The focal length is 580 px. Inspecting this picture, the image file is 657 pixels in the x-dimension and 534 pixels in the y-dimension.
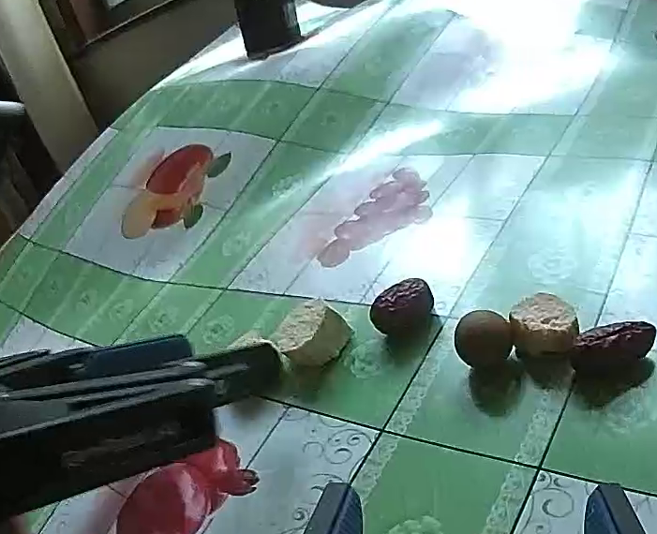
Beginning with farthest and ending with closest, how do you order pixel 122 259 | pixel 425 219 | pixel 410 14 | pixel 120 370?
pixel 410 14
pixel 122 259
pixel 425 219
pixel 120 370

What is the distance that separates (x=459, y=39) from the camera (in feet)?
1.504

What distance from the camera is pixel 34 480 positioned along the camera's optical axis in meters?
0.117

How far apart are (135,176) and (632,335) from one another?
0.402 m

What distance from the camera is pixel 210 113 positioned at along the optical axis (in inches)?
18.71

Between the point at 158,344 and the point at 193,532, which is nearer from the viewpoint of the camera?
the point at 193,532

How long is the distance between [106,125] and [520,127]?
204.3 centimetres

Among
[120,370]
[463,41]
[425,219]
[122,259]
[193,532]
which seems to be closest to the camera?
[193,532]

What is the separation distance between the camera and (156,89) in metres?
0.562

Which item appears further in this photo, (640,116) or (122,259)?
(122,259)

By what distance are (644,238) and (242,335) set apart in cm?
19.7

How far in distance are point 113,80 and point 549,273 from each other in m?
2.039

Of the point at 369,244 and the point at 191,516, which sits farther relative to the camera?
the point at 369,244

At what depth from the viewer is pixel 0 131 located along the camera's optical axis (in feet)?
0.422

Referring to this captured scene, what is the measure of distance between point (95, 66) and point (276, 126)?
1.842m

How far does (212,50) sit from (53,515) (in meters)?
0.502

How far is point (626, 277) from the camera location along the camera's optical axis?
0.218 metres

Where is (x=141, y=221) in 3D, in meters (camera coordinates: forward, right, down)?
(0.426, -0.144, -0.037)

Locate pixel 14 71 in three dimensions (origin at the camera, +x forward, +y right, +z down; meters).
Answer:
(1.689, -1.097, -0.685)

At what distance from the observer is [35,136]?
177.8 centimetres

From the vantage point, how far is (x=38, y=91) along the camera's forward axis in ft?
5.834

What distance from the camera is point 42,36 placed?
5.821 feet

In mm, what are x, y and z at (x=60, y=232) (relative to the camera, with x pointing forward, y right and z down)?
(462, -233, -36)
